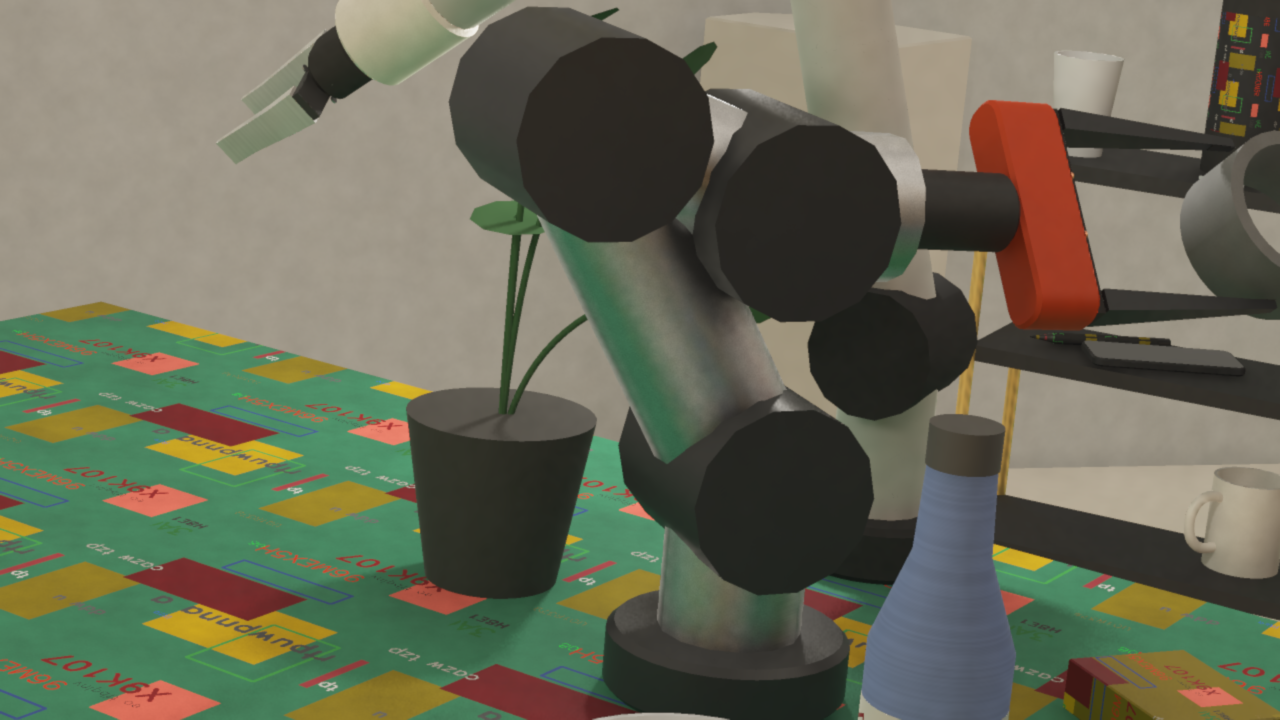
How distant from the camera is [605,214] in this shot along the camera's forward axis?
1153 mm

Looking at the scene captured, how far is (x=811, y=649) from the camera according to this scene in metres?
1.274

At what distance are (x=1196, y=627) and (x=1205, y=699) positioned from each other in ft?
0.636

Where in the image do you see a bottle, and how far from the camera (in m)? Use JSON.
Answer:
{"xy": [946, 592], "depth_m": 0.975}

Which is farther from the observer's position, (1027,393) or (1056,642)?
(1027,393)

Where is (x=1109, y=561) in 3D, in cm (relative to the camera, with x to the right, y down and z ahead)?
(44.9, 19.3, 237.2)

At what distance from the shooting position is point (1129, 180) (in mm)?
2279

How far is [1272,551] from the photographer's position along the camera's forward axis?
2.357m

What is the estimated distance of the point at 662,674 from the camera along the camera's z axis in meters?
1.247

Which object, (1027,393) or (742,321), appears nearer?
(742,321)

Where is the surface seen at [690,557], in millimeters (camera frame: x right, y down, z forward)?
(26, 100, 1258)

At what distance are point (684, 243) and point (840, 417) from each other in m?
0.338

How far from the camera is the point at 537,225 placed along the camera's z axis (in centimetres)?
139.6

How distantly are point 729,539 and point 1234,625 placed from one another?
0.399 m

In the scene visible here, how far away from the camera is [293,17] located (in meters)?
4.076

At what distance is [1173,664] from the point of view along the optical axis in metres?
1.315

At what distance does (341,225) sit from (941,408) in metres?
1.200

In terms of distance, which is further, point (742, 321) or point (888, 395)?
point (888, 395)
